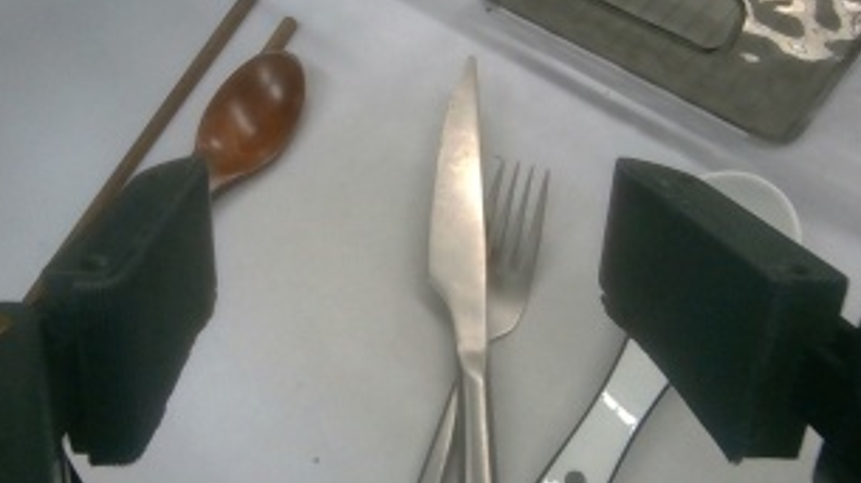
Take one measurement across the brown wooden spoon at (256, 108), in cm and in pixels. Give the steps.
True size ≈ 4.1 cm
Endpoints: (227, 79), (289, 141)
Size in pixels = √((289 - 227)² + (141 - 79)²) = 88 px
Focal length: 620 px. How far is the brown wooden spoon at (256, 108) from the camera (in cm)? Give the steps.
Depth = focal length · true size / size in pixels = 620 · 4.1 / 88 = 28.9 cm
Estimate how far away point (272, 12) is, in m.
0.330
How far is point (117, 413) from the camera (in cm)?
6.8
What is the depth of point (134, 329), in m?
0.068
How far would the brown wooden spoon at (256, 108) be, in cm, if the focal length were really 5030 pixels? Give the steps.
Depth = focal length · true size / size in pixels = 5030 · 4.1 / 88 = 234.4 cm
